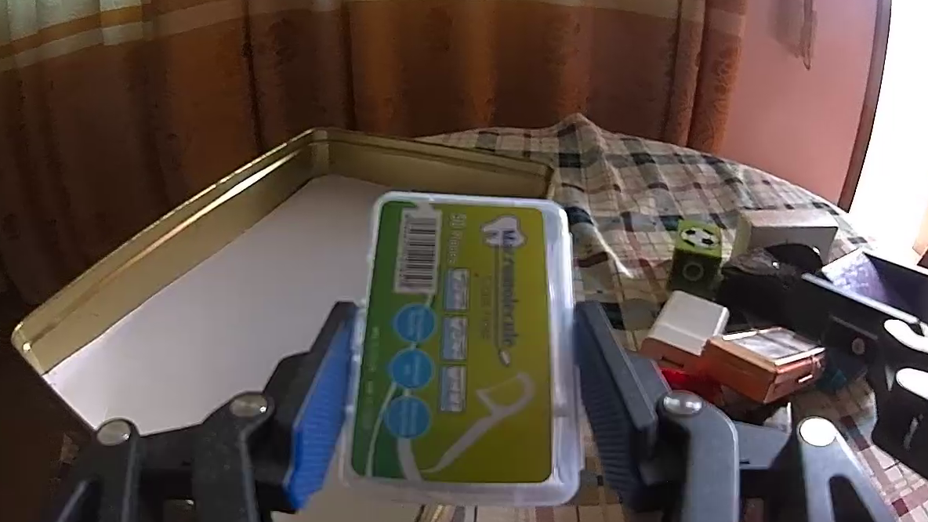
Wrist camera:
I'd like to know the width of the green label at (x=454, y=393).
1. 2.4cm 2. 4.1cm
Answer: 2. 4.1cm
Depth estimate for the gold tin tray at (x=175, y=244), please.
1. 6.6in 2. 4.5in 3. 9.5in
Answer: 3. 9.5in
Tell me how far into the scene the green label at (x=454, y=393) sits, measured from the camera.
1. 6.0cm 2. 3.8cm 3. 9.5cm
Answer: 3. 9.5cm
